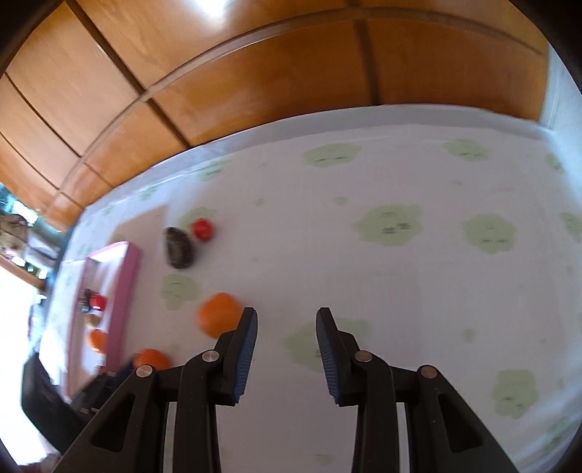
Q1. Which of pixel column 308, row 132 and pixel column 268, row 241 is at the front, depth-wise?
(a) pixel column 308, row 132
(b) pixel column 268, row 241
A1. (b) pixel column 268, row 241

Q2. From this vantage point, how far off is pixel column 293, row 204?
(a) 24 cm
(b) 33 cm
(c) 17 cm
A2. (a) 24 cm

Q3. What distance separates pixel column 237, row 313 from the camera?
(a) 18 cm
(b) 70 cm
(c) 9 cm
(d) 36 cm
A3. (a) 18 cm

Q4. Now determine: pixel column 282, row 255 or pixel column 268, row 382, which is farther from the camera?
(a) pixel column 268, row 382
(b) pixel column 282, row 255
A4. (b) pixel column 282, row 255

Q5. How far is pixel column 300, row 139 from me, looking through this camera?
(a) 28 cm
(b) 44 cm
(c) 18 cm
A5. (a) 28 cm

